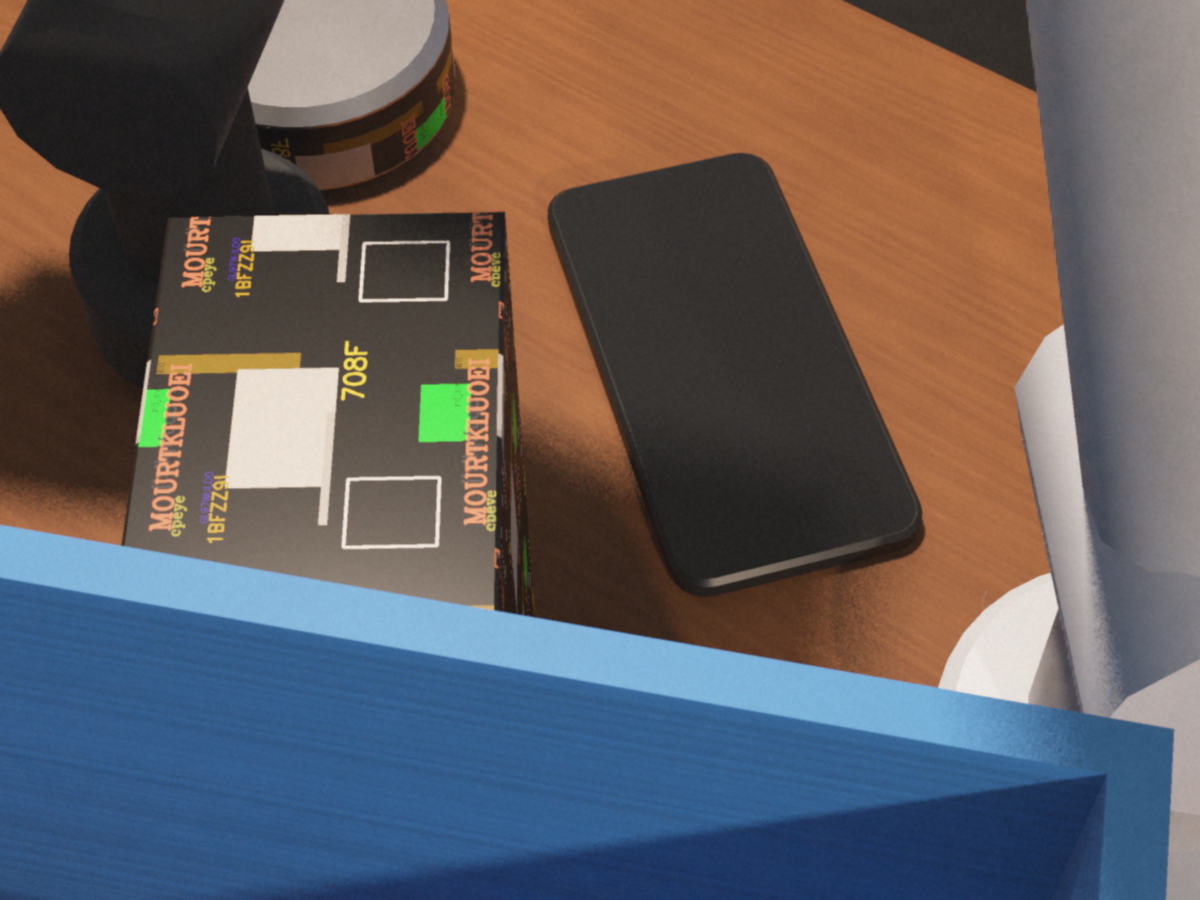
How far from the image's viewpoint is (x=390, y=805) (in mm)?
311

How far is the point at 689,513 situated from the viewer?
0.532 m

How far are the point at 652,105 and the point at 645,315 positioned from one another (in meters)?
0.091

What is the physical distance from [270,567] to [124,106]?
0.171 m

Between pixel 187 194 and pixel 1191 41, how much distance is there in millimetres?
320

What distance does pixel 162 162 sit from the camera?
1.601 ft

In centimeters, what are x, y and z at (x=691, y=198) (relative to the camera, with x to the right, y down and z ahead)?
(2.7, -7.4, 59.6)

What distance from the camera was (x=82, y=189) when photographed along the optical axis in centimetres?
61.1

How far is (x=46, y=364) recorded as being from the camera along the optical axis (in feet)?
1.881

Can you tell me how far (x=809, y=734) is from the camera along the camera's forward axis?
0.866ft

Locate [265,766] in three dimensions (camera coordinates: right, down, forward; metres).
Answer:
(-0.051, 0.048, 0.308)

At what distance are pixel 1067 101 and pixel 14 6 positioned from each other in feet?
1.536

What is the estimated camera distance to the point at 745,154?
1.986 feet

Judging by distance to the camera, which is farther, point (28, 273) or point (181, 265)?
point (28, 273)

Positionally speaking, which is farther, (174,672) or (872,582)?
(872,582)

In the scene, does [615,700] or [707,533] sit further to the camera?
[707,533]

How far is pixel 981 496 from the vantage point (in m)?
0.544
